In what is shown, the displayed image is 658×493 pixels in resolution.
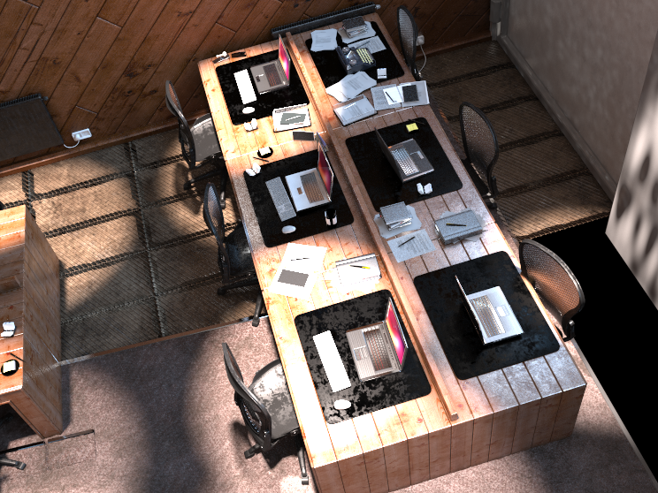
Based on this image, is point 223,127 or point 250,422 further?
point 223,127

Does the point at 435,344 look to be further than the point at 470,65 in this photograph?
No

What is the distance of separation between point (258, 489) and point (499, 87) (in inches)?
175

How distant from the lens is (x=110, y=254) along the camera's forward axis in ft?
22.4

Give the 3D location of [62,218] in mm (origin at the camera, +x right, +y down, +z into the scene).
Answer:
(-2473, -258, 7184)

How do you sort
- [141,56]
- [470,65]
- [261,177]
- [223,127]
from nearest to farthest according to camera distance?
[261,177] < [223,127] < [141,56] < [470,65]

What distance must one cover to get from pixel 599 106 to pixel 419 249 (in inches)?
83.8

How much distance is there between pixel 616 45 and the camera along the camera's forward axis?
5911 mm

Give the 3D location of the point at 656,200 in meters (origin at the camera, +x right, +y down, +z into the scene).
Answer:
(2.19, -0.30, 5.34)

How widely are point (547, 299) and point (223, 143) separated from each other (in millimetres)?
2877

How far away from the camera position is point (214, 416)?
18.9ft

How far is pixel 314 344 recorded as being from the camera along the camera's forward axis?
517 centimetres

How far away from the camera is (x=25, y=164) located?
25.0 ft

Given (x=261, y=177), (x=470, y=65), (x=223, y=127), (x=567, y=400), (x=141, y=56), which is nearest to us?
(x=567, y=400)

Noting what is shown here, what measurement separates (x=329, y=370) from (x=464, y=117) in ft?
7.68

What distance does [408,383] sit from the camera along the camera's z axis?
4.92 m

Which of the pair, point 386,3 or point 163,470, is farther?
point 386,3

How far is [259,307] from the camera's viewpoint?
6.21m

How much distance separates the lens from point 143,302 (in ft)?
21.2

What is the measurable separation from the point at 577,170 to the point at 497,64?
5.14ft

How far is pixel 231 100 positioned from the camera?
680 centimetres

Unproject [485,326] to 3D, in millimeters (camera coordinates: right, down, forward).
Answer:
(998, 513, 5068)

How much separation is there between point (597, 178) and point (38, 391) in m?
4.78
